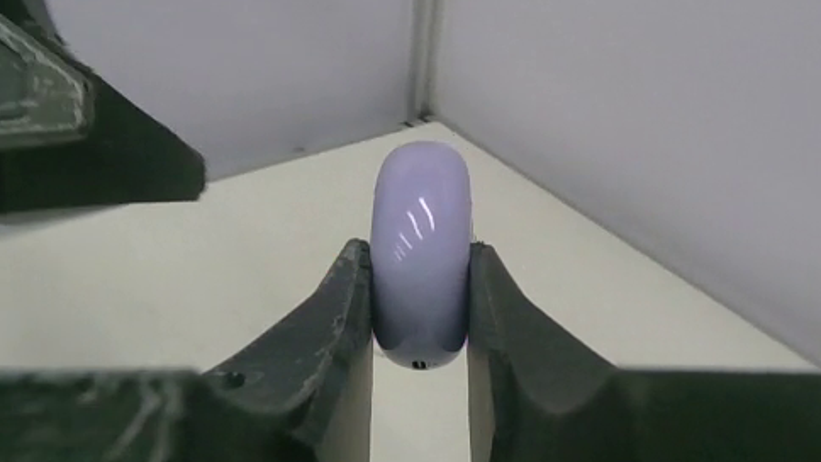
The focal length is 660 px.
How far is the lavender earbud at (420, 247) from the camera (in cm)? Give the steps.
Physical size ≈ 4.6 cm
Edges: (420, 141), (420, 367)
Size in the image = 367 - 141 = 226 px
Distance = focal length · physical size / size in the image = 660 · 4.6 / 226 = 13.4 cm
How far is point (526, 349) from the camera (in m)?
0.09
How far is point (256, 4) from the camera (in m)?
0.75
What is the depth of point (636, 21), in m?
0.65
